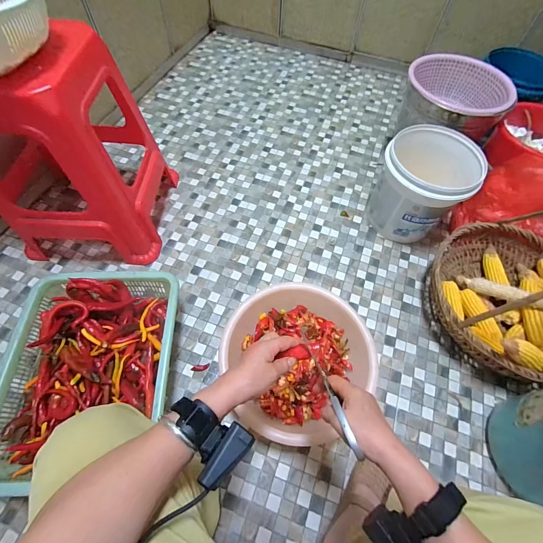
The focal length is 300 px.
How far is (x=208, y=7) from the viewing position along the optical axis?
1420 mm

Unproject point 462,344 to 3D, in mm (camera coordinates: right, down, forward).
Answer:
(489, 188, 759)

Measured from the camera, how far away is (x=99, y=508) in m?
0.269

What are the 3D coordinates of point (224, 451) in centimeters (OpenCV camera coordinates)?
(-5.2, 20.3, 33.3)

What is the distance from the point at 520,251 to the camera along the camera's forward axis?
2.913ft

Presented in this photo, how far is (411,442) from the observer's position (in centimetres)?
69.6

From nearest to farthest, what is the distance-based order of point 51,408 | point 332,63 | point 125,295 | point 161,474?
point 161,474 → point 51,408 → point 125,295 → point 332,63

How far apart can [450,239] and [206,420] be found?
0.814m

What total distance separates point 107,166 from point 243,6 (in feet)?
4.020

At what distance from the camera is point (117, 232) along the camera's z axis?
2.617 feet

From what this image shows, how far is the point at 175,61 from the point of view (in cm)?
138.3

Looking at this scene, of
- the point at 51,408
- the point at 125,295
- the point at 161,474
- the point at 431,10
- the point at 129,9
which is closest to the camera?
the point at 161,474

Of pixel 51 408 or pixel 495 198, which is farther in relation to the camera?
pixel 495 198

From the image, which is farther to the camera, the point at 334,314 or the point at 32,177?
the point at 32,177

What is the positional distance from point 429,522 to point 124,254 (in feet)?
2.810

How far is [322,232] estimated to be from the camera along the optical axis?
3.201ft

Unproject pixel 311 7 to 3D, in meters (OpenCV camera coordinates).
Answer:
(0.178, -1.178, 1.323)

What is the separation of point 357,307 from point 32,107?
2.789 feet

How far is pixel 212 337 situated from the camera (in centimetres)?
79.7

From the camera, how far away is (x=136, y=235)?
84.1 cm

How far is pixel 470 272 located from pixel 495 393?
1.122 feet

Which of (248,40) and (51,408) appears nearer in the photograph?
(51,408)

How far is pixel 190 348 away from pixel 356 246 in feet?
1.944
